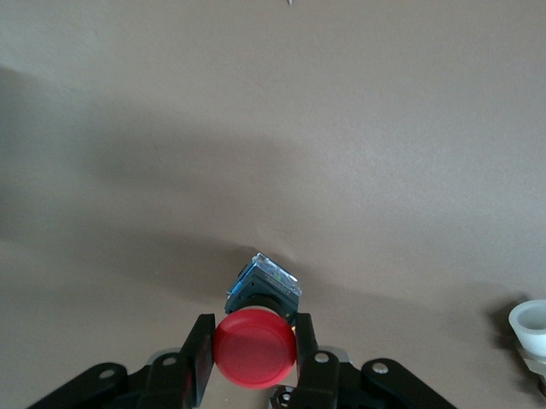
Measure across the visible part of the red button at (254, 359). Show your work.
Real size ≈ 3.5 cm
Edge pixels: (254, 309), (254, 388)
Size in pixels = 388 - 309 = 79 px
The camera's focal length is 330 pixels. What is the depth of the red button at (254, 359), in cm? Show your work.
Depth = focal length * real size / size in pixels = 330 * 3.5 / 79 = 14.6 cm
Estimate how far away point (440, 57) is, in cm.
20.7
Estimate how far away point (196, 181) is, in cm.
22.0
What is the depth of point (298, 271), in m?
0.232
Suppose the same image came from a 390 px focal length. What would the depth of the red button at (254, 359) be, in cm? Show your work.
Depth = focal length * real size / size in pixels = 390 * 3.5 / 79 = 17.3 cm
